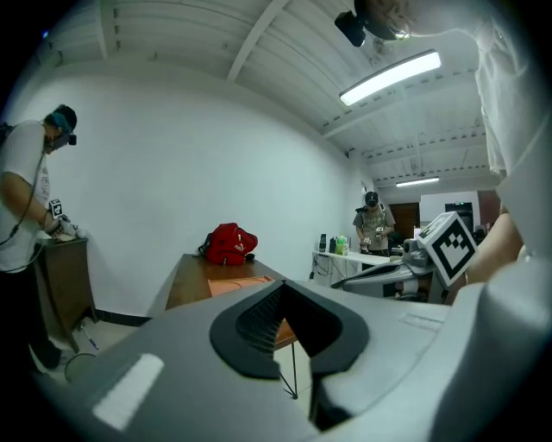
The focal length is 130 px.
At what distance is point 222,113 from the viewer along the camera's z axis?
1063mm

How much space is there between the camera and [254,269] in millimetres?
828

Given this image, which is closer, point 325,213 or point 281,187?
point 281,187

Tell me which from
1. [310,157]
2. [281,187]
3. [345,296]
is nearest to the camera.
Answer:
[345,296]

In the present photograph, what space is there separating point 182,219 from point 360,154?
3.373m

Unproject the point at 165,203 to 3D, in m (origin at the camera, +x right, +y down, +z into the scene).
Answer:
(-0.888, -0.132, 0.835)

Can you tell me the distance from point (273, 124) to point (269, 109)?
9.93 inches

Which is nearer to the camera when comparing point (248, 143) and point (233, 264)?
point (233, 264)

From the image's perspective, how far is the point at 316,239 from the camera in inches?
70.44

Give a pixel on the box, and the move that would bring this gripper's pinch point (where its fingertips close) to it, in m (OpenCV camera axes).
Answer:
(231, 283), offset (-0.176, 0.178, 0.321)

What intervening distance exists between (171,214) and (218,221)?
396 mm

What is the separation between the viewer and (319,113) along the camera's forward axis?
1676mm

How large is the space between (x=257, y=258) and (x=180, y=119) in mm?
1538

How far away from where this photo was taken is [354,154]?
2.447 m

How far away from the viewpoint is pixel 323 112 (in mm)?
1641

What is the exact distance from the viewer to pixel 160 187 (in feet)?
2.657

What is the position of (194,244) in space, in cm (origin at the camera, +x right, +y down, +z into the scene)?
(-69.0, 20.5, 96.2)

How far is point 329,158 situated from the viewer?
208.4 centimetres
